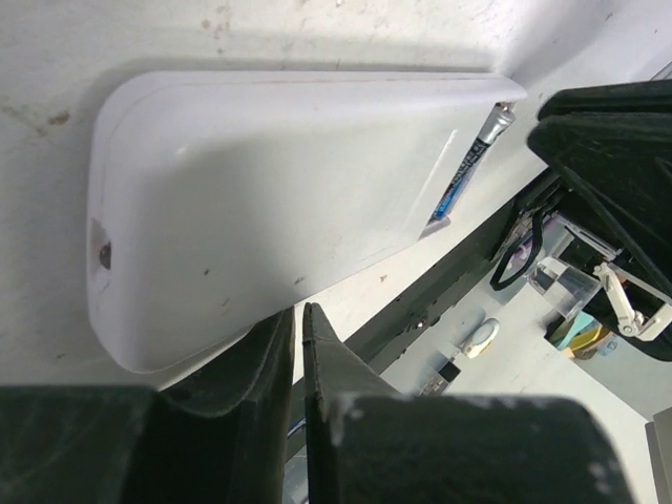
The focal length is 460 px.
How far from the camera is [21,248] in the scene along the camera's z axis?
67 millimetres

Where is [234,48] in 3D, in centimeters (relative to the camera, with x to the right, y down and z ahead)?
(-1.7, -3.3, 7.3)

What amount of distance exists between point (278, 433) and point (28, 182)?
0.077 metres

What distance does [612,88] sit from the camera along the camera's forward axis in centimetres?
15.1

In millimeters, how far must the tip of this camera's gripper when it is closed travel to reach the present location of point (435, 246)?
108

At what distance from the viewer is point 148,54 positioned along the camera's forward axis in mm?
63

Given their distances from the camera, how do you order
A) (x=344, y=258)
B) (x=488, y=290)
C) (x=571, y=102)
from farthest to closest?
1. (x=488, y=290)
2. (x=571, y=102)
3. (x=344, y=258)

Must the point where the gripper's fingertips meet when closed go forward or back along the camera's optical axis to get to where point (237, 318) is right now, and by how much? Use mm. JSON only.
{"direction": "back", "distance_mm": 52}

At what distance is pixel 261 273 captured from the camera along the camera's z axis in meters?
0.090

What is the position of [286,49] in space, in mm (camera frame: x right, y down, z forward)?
(-9, -36, 81)

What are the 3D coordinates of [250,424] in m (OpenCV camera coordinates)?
(-0.012, 0.025, 0.065)

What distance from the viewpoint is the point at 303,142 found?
0.072 meters

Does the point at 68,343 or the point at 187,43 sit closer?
the point at 187,43

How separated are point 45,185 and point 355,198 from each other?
5.8cm

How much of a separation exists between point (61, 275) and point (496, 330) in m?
0.747

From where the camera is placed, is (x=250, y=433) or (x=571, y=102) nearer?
(x=250, y=433)

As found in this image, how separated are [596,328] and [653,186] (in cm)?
292.6

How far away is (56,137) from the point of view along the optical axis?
61mm

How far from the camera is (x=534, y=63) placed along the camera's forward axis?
0.174 metres

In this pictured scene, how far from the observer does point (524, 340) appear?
2.601 metres

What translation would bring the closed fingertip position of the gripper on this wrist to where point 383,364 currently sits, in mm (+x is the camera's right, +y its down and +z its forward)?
(47, 65, 191)

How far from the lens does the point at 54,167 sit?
63mm

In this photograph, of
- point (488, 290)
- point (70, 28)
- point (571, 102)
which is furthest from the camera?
point (488, 290)

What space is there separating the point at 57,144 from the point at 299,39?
1.76 inches

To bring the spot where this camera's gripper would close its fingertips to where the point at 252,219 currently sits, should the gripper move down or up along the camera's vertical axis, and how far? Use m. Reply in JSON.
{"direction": "up", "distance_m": 0.024}

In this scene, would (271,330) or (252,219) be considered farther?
(271,330)

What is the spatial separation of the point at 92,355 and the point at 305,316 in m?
0.054
